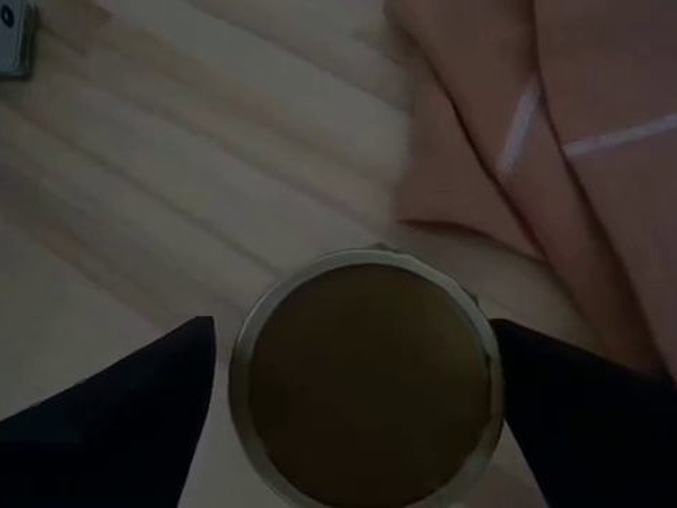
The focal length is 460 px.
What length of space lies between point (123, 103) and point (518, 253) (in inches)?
7.94

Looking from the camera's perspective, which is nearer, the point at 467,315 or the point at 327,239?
the point at 467,315

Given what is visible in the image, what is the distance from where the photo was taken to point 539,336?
96 mm

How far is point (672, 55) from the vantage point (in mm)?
198

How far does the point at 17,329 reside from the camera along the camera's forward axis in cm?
21.1

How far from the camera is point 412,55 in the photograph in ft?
0.712

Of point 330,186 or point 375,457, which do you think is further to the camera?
point 330,186

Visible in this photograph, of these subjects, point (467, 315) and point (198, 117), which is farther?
point (198, 117)

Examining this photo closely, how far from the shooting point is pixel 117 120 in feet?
0.723

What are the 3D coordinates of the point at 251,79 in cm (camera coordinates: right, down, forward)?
(-4.2, -8.5, 22.1)

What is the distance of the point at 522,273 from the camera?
0.688ft

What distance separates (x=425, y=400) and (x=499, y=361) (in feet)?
0.059

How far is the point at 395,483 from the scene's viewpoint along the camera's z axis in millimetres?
92

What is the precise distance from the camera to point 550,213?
19.3cm

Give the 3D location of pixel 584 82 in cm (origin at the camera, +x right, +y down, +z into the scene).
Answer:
(10.3, -7.2, 19.7)

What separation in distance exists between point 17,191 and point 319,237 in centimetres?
15.2

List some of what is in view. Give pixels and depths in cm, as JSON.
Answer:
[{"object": "pink cloth", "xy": [622, 155], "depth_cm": 19.4}, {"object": "tan-lidded spice jar", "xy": [361, 374], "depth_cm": 9.4}]
